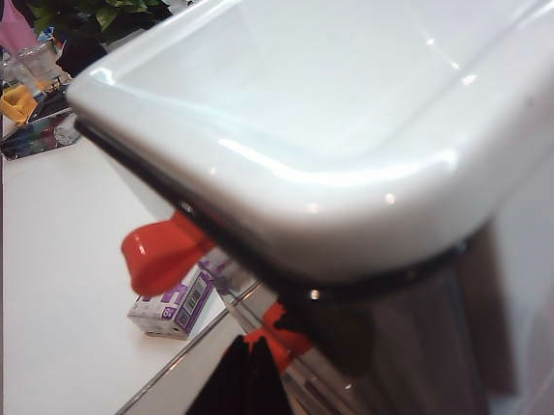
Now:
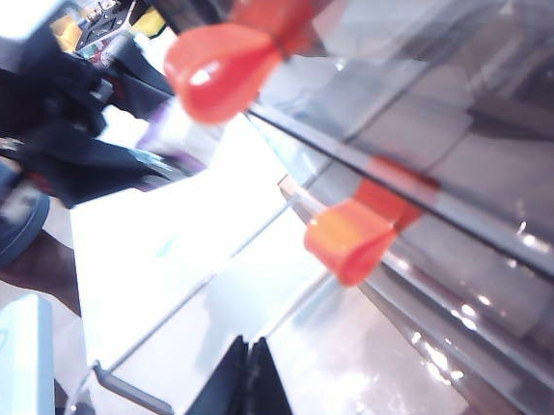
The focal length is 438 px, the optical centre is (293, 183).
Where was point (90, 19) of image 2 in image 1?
[46, 93]
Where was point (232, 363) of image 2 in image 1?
on the gripper
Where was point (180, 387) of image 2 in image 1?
out of view
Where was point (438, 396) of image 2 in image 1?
out of view
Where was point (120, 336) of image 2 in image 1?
out of view
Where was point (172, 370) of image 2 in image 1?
out of view
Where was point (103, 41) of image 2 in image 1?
[58, 116]
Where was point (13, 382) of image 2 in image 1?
out of view
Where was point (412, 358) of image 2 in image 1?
out of view
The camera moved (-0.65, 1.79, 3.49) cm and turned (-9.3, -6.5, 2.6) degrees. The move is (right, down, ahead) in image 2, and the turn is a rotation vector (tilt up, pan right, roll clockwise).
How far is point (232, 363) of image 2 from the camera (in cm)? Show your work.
In image 1: it moves with the camera, so can't triangulate
Estimated depth ≈ 8.7 cm
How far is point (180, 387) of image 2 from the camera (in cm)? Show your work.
In image 1: out of view, so can't triangulate
Estimated depth ≈ 30.7 cm
